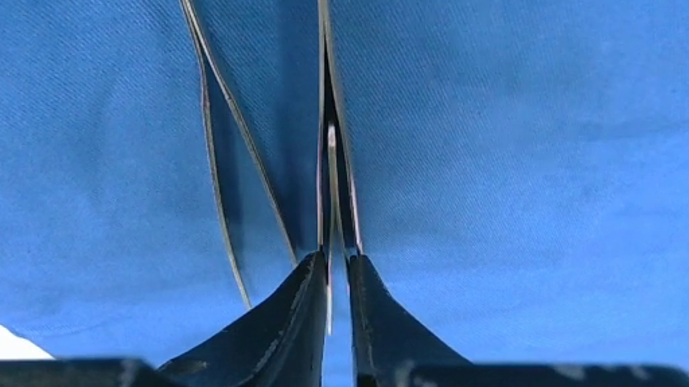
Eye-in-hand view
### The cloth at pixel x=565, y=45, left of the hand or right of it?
Right.

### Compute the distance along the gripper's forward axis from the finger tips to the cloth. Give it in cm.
1.0 cm.

